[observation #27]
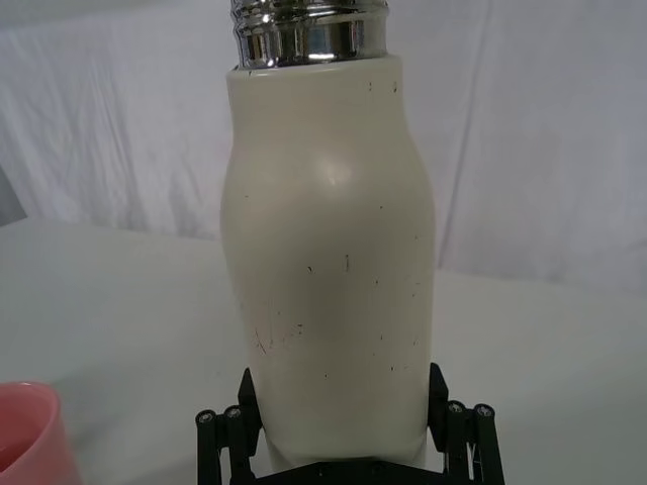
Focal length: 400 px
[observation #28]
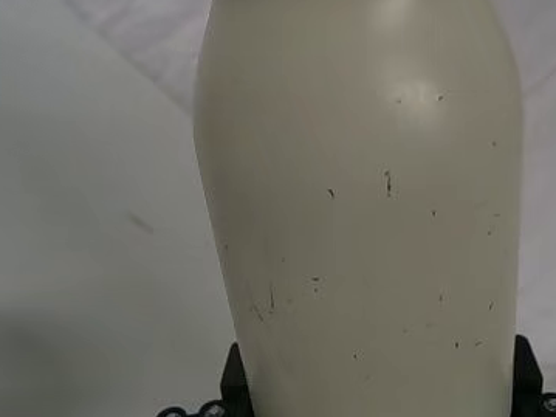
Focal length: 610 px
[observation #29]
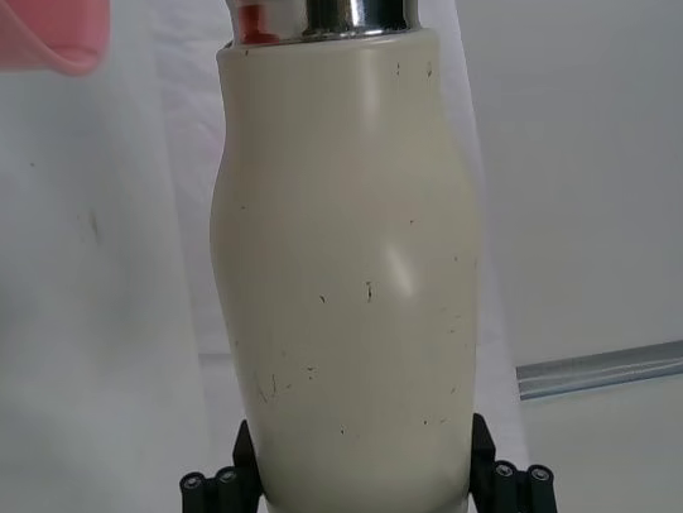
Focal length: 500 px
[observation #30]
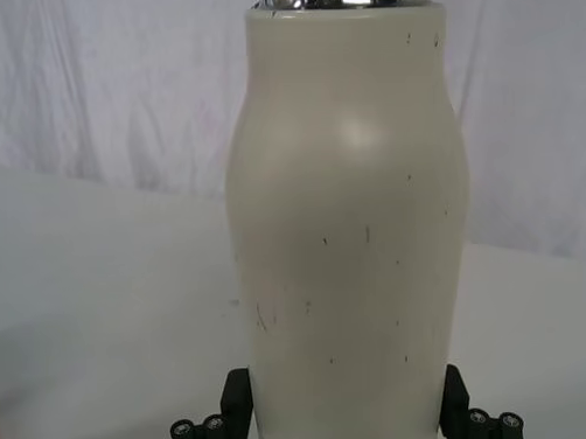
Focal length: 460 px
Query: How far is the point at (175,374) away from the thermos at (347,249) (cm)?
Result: 22.0
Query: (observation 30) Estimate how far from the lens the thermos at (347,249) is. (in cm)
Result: 10.8
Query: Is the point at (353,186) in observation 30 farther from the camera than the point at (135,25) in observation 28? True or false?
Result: False
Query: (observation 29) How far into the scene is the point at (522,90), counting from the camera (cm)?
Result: 65.0
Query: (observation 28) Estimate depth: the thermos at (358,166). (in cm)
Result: 10.4
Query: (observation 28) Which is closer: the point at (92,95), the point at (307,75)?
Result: point at (307,75)
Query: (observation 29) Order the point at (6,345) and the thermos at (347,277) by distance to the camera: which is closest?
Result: thermos at (347,277)
